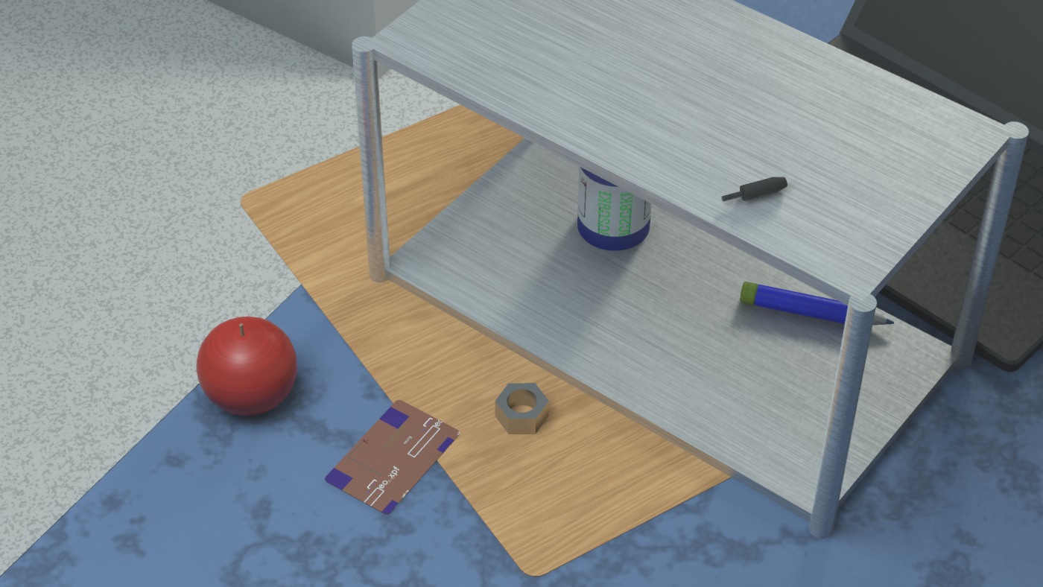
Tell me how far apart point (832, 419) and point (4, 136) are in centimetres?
171.3

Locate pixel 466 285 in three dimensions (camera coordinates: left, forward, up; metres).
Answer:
(0.040, 1.480, 0.006)

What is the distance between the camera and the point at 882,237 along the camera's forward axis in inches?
47.96

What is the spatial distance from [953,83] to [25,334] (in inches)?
50.27

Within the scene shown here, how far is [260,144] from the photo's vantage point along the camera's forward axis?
268.7 cm

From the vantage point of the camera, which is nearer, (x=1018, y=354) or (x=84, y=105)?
(x=1018, y=354)

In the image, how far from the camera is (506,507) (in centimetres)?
135.4

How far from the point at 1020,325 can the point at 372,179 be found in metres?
0.473

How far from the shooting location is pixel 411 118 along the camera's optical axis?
272.2cm

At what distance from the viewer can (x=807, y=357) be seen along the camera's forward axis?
143.4 centimetres

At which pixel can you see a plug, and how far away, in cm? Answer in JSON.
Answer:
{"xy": [758, 188], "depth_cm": 123.4}

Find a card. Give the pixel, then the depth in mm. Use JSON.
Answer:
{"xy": [392, 457], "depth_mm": 1382}

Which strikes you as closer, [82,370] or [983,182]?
[983,182]

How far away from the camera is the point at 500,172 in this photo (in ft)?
5.127

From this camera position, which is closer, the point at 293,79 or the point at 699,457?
the point at 699,457

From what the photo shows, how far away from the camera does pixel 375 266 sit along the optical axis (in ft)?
4.864

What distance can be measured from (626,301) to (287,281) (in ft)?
3.635

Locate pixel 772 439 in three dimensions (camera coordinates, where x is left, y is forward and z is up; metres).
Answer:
(-0.171, 1.382, -0.099)

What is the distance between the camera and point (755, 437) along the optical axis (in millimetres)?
1383
